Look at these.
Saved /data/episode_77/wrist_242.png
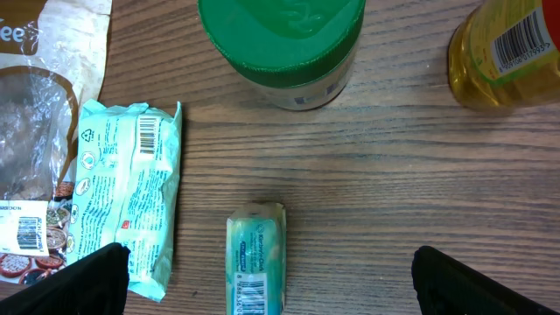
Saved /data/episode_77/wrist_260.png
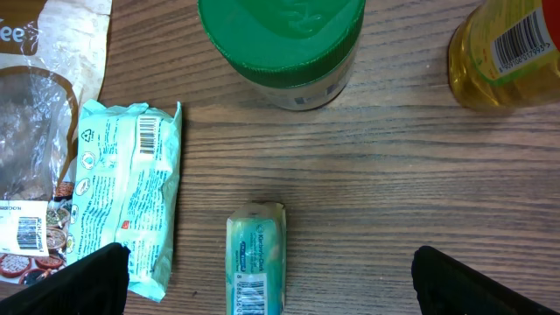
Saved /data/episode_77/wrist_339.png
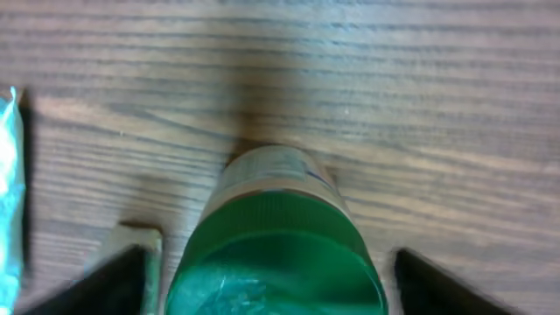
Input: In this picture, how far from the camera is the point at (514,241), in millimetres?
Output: Approximately 174mm.
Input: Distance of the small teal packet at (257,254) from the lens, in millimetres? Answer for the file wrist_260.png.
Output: Depth: 139mm.
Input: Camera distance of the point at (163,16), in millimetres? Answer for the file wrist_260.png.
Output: 207mm, roughly.
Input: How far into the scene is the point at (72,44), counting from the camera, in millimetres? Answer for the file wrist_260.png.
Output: Close to 204mm.
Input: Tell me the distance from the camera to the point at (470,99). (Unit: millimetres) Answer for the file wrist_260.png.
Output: About 163mm.
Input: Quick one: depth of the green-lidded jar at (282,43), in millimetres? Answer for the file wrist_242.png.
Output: Looks like 107mm.
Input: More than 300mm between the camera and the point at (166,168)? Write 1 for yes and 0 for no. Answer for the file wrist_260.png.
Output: 0
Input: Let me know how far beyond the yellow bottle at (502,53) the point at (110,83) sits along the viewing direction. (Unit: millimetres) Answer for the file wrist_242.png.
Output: Approximately 90mm.
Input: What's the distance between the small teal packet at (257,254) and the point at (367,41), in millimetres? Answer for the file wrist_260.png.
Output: Close to 146mm.
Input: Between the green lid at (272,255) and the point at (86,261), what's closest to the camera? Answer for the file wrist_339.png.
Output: the green lid at (272,255)
